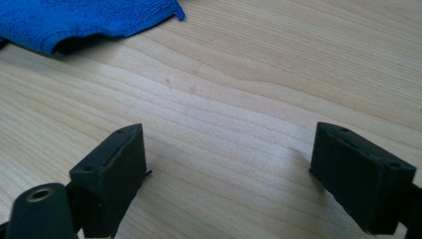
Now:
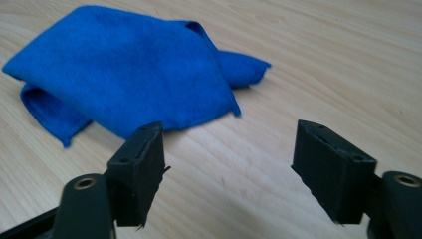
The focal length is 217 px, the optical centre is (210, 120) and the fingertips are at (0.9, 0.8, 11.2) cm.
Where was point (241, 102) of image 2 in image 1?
[185, 6]
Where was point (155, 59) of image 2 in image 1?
out of view
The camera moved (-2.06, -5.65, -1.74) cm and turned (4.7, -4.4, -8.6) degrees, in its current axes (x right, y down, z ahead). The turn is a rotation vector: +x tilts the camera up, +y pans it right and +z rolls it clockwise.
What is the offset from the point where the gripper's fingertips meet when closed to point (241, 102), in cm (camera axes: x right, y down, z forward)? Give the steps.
In image 1: (185, 6)
Lens distortion: small
Corrected for the turn = (185, 6) rotated by (-4.7, 4.4, 8.6) degrees = (218, 27)
Disparity in y = 27 − 102 = -75 px
Pixels from centre = 27 − 120 = -93 px
Depth = (focal length × move down − pixels from centre × move ahead) ÷ disparity = (217 × (-5.65) − (-93) × (-1.74)) ÷ (-75) = (-1226.05 − 161.82) ÷ (-75) = -1387.87 ÷ (-75) = 18.5 cm
Right of the camera = (x − centre x) × depth ÷ focal length = (241 − 210) × 18.5 ÷ 217 = 2.6 cm
Down from the camera = (y − centre y) × depth ÷ focal length = (102 − 120) × 18.5 ÷ 217 = -1.5 cm
From the fingertips = (right, down, depth) − fingertips = (2.6, -1.5, 18.5) − (0.9, 0.8, 11.2) = (1.7, -2.3, 7.3) cm
Would closing now pinch that exact spot? no
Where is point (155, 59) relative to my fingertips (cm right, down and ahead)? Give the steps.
In image 1: out of view, so can't triangulate
Depth by eye ≈ 17.5 cm
Right of the camera = (x − centre x) × depth ÷ focal length = (155 − 210) × 17.5 ÷ 217 = -4.4 cm
Down from the camera = (y − centre y) × depth ÷ focal length = (59 − 120) × 17.5 ÷ 217 = -4.9 cm
From the fingertips = (right, down, depth) − fingertips = (-4.4, -4.9, 17.5) − (0.9, 0.8, 11.2) = (-5.3, -5.7, 6.3) cm
Would closing now pinch that exact spot? no
